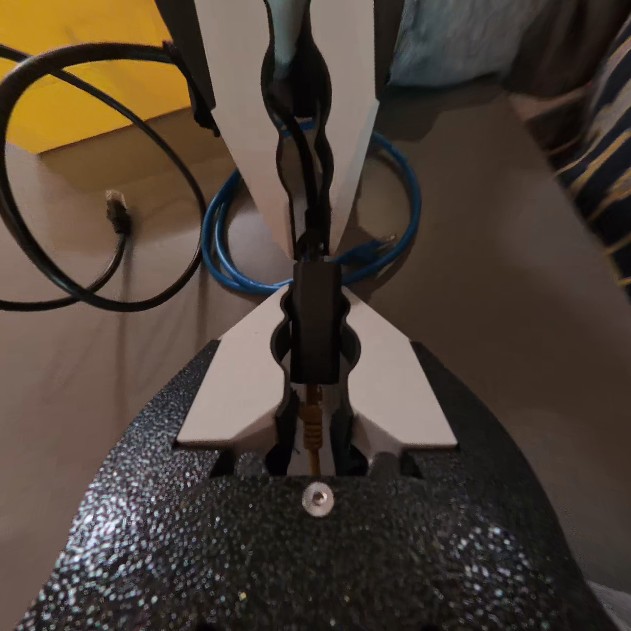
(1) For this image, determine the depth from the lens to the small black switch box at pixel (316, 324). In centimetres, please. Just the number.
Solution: 11
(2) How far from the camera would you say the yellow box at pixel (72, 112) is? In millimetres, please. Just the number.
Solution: 248
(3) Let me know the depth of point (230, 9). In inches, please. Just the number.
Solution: 4
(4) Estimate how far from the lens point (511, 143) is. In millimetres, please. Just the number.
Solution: 193
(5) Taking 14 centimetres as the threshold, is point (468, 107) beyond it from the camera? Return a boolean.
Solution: true
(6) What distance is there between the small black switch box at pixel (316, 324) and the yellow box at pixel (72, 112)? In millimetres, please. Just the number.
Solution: 330
